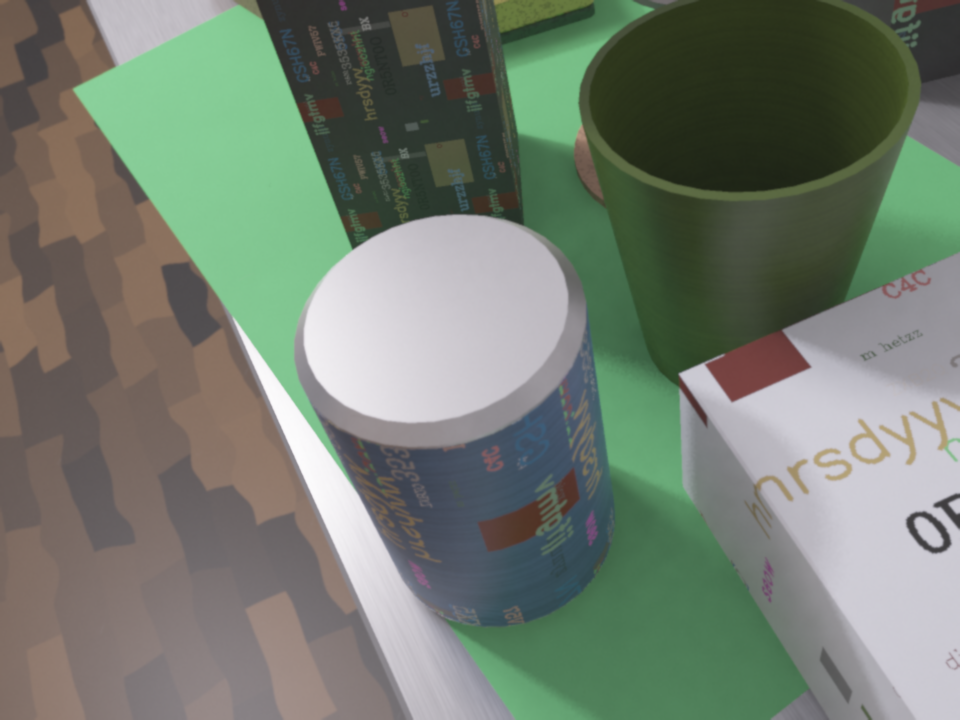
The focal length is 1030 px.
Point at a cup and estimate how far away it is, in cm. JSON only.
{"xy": [743, 133], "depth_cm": 34.6}
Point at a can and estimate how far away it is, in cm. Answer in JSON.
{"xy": [466, 413], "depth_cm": 23.2}
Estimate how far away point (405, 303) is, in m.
0.26
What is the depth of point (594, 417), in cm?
27.1
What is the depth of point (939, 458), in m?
0.26
